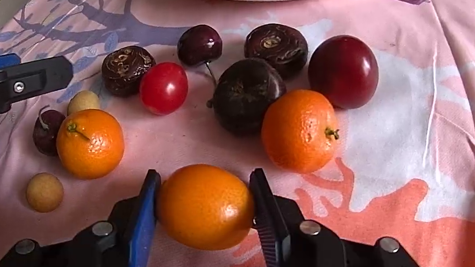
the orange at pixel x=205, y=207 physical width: 0.04 m
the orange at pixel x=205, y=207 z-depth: 0.09 m
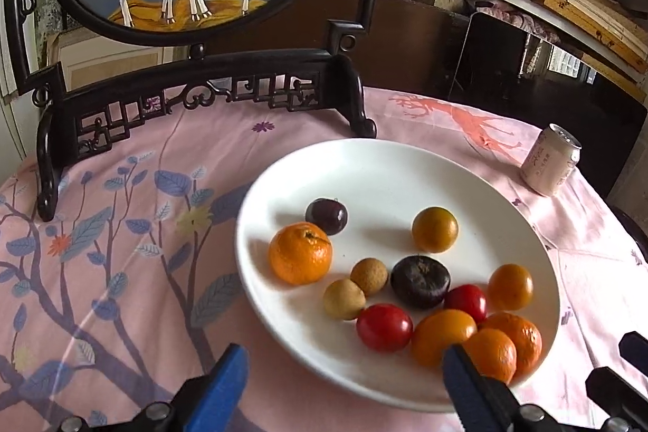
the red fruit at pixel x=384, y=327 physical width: 0.03 m
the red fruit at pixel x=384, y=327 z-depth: 0.18 m
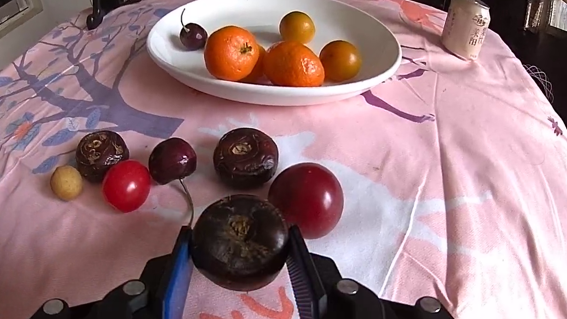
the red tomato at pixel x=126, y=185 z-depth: 0.15 m
